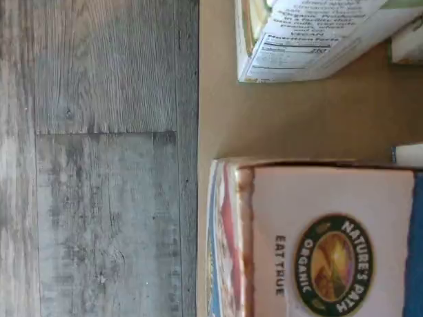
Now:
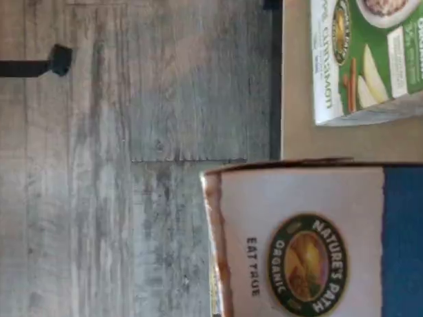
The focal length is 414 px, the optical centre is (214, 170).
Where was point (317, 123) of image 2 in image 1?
[238, 78]
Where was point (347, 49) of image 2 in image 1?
out of view
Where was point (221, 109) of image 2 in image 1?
[145, 69]
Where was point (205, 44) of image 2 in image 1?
out of view
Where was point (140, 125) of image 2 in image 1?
[46, 89]
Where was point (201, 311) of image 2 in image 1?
[121, 316]
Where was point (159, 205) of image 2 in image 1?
[70, 188]
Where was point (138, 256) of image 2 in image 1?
[44, 249]
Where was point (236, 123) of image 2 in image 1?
[163, 87]
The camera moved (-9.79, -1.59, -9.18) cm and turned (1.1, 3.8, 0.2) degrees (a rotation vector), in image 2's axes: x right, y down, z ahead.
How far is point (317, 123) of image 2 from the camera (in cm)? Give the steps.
Same point in image 1: (238, 78)
Lens distortion: small
Corrected for the turn = (238, 78) rotated by (-1.1, -3.8, -0.2) degrees = (210, 86)
Parallax in x = 210 - 317 = -107 px
Pixels from centre = 210 - 214 = -4 px
Depth = (focal length × move right - pixels from centre × move ahead) / parallax = (414 × (-9.79) - (-4) × (-9.18)) / (-107) = (-4053.06 - 36.72) / (-107) = -4089.78 / (-107) = 38.2 cm
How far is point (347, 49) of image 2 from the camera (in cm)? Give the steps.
Same point in image 1: out of view, so can't triangulate
Depth ≈ 30.1 cm
